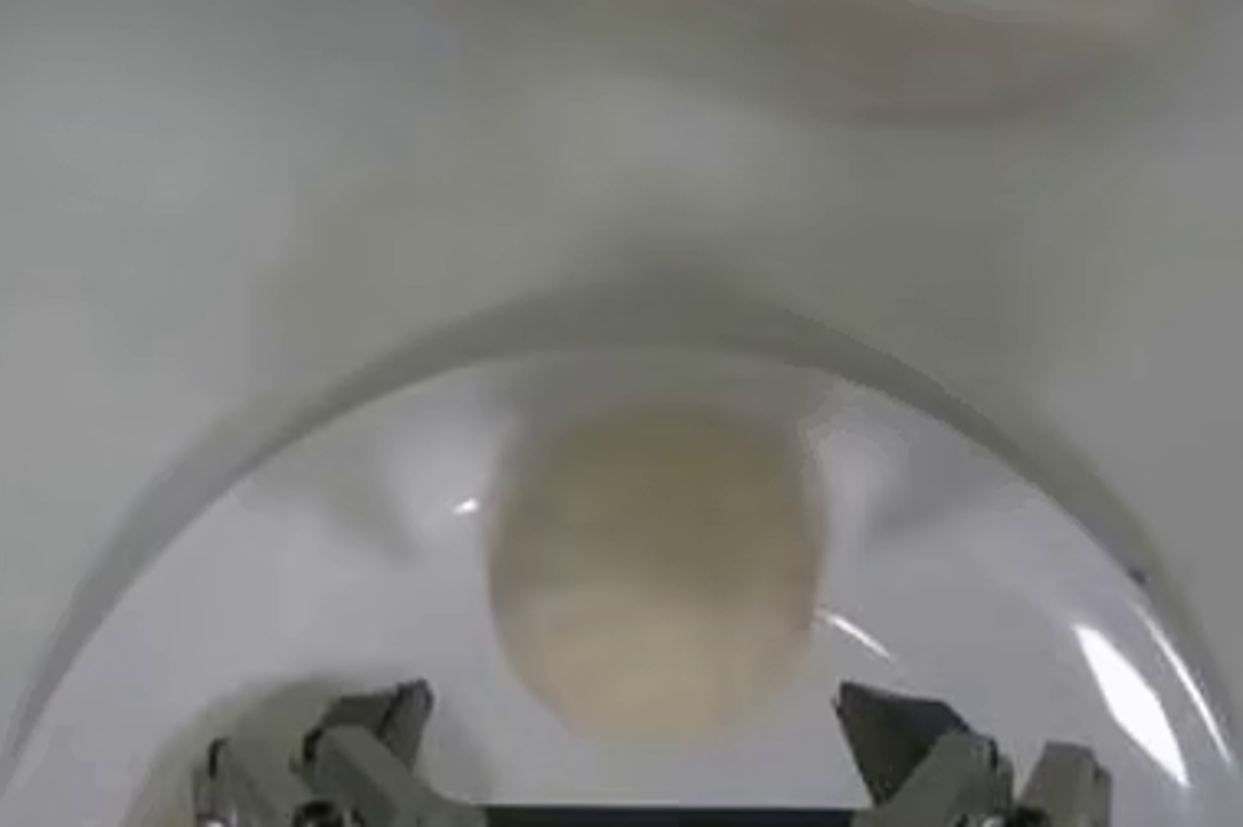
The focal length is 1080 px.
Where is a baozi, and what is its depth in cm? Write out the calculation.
Pixel: (660, 562)
Opposite edges: (655, 398), (655, 740)
Size in the image = 740 − 398 = 342 px
Real size ≈ 8.4 cm
Depth = focal length × real size ÷ size in the image = 1080 × 8.4 ÷ 342 = 26.5 cm
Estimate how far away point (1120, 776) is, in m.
0.27
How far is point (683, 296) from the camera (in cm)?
29.3
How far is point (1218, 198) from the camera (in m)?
0.30
